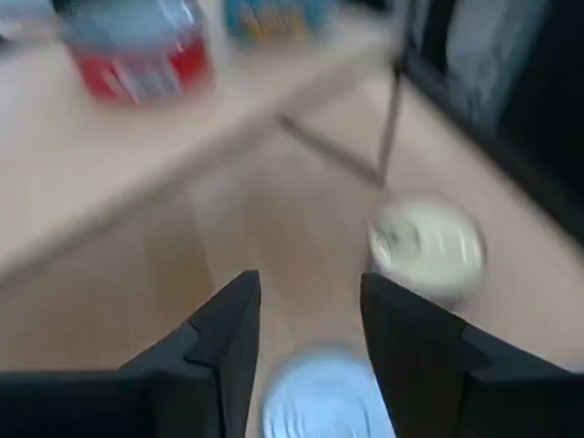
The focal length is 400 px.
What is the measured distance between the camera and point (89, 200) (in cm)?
17.3

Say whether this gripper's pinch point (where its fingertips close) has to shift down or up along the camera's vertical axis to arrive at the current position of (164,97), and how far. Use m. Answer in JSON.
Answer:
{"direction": "up", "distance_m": 0.087}

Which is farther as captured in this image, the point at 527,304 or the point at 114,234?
the point at 114,234

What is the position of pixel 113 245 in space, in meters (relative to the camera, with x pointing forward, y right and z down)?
(0.336, -0.155, 0.023)

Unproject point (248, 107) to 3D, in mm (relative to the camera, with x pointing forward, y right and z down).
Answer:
(221, -25, -63)

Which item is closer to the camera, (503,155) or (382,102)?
(503,155)

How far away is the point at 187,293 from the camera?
306mm

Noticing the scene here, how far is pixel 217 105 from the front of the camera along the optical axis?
0.223m

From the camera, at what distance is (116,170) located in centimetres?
18.6

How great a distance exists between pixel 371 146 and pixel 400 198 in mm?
80

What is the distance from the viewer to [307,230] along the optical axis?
0.350 m

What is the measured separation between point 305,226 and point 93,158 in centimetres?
19.9

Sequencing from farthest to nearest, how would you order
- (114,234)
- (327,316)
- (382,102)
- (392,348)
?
(382,102)
(114,234)
(327,316)
(392,348)

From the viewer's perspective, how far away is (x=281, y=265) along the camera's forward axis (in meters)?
0.325

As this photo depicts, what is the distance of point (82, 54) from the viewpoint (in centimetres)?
20.0

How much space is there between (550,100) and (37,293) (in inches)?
57.91

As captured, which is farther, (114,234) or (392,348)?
(114,234)

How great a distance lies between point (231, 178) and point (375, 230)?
164 mm

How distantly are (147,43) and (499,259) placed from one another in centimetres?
30.4

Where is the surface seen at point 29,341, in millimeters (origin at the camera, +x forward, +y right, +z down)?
(277, -192, 89)

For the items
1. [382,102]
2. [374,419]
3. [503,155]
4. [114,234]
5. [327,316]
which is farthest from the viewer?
[382,102]

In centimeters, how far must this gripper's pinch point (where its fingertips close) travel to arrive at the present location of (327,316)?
19.4

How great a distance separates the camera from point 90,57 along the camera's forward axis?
19.8 cm

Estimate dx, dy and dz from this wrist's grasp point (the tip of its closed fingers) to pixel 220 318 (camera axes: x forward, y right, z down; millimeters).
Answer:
(-34, -20, 0)

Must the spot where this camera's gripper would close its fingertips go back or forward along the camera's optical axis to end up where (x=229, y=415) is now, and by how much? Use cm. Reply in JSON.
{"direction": "back", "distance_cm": 4.0}

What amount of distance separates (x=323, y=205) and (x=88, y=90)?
215mm

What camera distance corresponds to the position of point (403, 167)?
1.332 ft
